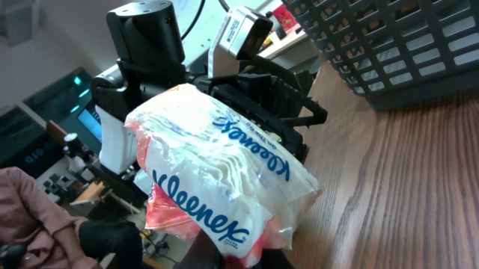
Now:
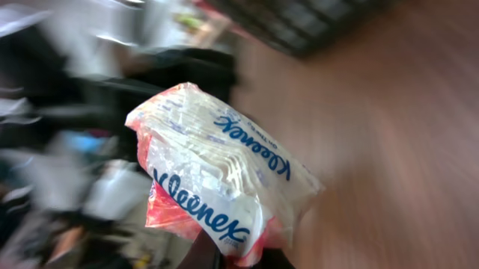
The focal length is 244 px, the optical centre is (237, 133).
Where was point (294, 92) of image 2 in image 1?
[364, 138]
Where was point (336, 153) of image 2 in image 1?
[398, 218]
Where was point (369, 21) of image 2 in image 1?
[474, 93]
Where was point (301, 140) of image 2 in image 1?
[360, 189]
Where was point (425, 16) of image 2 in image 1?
out of view
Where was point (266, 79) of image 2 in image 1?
[334, 114]
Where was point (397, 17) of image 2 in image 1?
out of view
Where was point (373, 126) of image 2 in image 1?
[451, 207]
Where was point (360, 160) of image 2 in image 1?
[426, 236]
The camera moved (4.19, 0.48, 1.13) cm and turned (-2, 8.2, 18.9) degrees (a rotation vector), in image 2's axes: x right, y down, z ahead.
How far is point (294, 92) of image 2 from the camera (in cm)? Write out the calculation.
In image 1: (364, 138)
Lens distortion: small
Without the rotation = (364, 138) rotated by (2, -8.2, -18.9) degrees = (317, 96)
Disparity in x = 317 - 294 = 23 px
Pixels from centre = 317 - 237 = 80 px
Depth = (focal length × move right - pixels from centre × move ahead) / disparity = (244 × 4.19 - 80 × 1.13) / 23 = (1022.36 - 90.4) / 23 = 931.96 / 23 = 40.5 cm
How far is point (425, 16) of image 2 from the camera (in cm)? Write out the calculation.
In image 1: out of view, so can't triangulate
Estimated depth ≈ 26.7 cm
